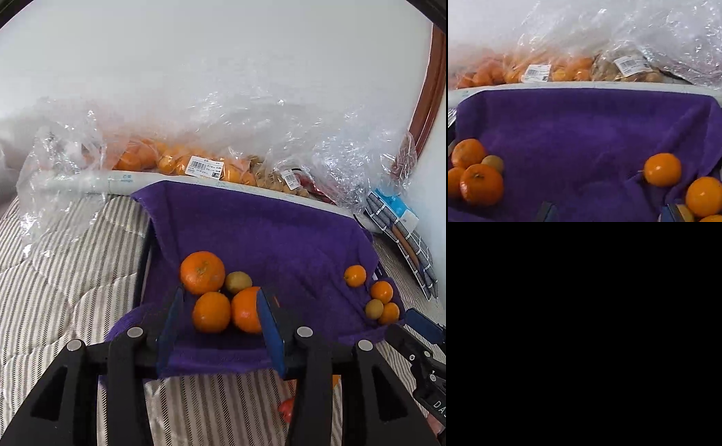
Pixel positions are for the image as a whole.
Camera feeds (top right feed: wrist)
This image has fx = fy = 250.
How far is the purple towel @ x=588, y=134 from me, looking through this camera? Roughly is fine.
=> 28 centimeters.
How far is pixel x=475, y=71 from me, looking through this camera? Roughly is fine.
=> 45 centimeters.
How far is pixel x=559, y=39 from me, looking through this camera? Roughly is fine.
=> 44 centimeters.
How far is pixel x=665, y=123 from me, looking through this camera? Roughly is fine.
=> 27 centimeters.
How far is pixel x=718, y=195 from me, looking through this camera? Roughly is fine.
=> 15 centimeters.
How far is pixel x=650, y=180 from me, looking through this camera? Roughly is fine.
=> 20 centimeters.
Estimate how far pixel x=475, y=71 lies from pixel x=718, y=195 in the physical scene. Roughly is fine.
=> 45 centimeters.
